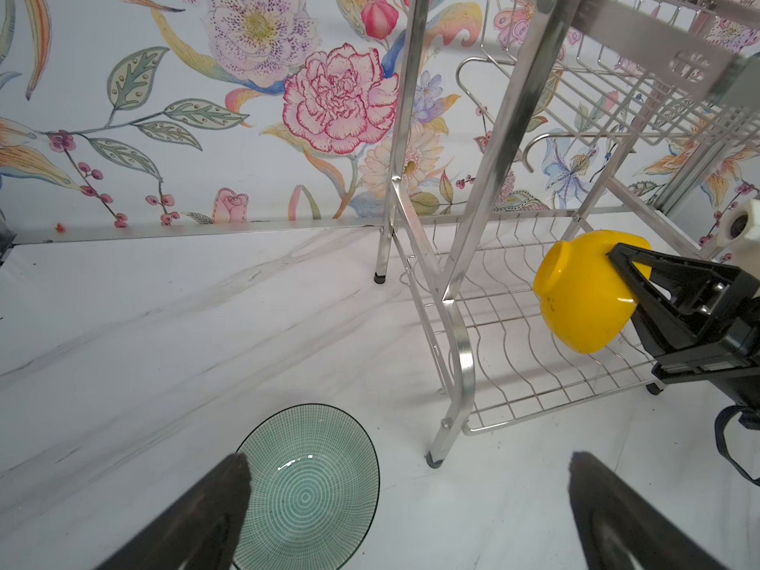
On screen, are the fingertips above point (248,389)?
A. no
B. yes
A
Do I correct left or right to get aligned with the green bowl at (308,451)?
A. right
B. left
B
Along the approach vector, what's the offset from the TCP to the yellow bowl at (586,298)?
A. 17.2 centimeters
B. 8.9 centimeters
A
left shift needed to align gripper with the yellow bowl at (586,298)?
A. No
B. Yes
A
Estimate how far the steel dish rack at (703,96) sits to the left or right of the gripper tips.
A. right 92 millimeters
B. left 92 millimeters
A
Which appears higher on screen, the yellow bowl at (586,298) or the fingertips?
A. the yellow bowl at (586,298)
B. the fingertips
A
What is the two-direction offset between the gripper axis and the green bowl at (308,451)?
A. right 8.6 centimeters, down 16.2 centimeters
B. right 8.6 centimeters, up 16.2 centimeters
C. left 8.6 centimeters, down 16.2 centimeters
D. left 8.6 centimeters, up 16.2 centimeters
C
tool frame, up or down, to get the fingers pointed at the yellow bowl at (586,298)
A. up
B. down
B
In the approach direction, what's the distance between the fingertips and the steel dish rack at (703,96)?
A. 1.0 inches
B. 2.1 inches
B
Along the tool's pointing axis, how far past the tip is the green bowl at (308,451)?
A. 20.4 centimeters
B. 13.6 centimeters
B
